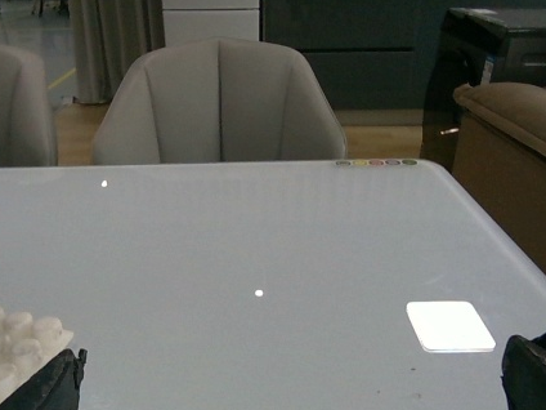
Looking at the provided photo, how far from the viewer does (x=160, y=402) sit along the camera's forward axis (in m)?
0.414

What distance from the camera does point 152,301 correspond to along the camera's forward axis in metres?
0.540

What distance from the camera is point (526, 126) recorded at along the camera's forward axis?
1.367m

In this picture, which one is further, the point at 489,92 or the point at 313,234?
the point at 489,92

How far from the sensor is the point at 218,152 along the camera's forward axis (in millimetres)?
1039

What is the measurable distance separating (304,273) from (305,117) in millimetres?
454

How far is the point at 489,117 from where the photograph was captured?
4.990ft

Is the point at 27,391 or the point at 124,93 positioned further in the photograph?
the point at 124,93

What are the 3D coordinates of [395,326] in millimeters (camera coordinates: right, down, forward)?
(122, 122, 515)

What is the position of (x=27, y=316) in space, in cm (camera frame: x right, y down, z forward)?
(-23.3, 10.5, 46.2)

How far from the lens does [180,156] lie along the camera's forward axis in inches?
40.08

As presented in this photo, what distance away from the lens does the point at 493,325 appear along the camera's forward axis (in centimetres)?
52.1

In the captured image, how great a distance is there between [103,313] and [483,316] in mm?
391

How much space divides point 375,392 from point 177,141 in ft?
2.292

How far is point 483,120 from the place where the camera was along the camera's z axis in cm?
157.6

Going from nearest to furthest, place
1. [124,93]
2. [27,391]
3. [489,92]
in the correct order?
[27,391], [124,93], [489,92]

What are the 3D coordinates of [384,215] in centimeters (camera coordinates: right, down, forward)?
(15.3, 1.6, 72.9)

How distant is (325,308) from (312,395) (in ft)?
0.399

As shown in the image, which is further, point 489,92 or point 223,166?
point 489,92

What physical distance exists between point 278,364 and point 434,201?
412mm

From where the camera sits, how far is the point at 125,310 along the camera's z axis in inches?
20.64

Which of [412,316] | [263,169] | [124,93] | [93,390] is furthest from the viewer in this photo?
[124,93]

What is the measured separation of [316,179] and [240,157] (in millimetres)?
252
